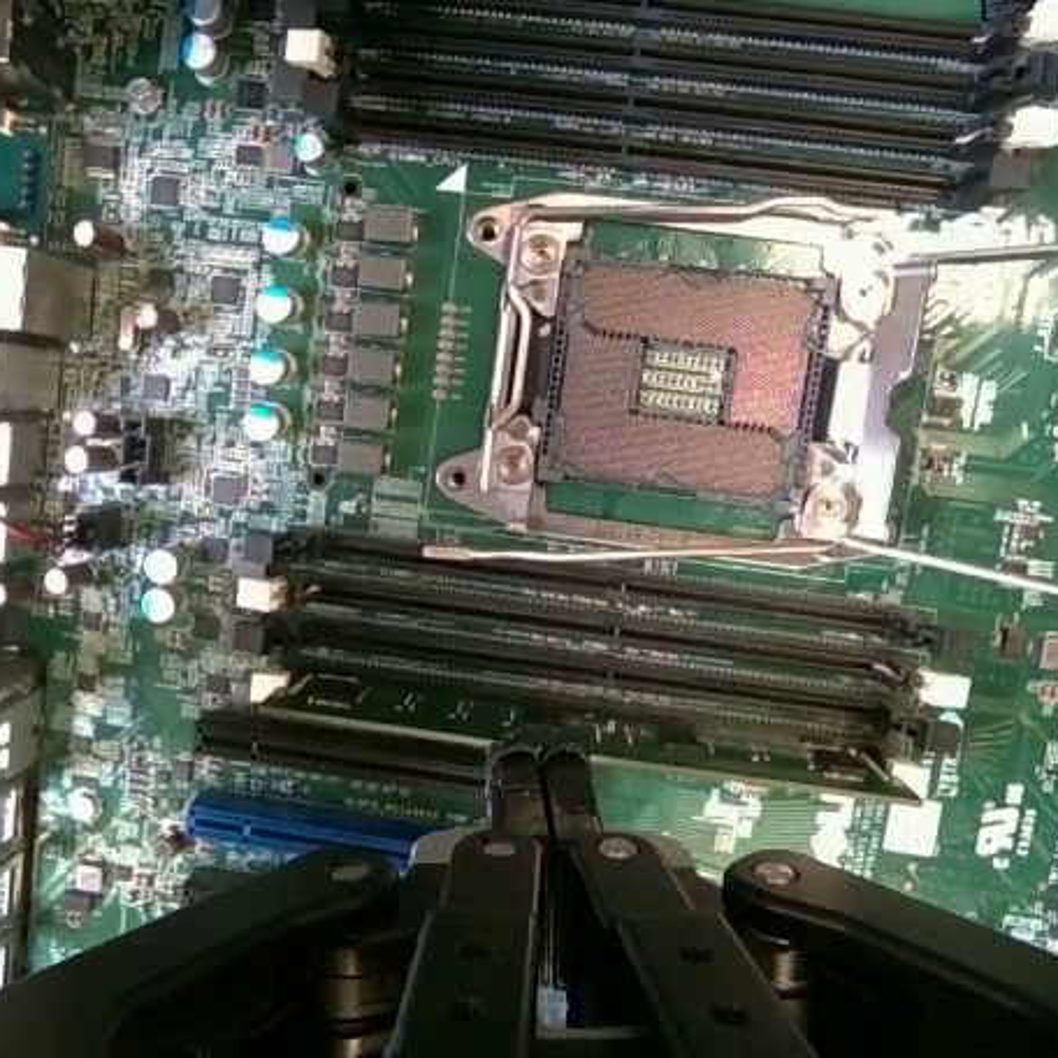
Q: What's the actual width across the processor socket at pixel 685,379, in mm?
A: About 84 mm across.
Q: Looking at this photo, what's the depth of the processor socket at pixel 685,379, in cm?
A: That's 20.3 cm.
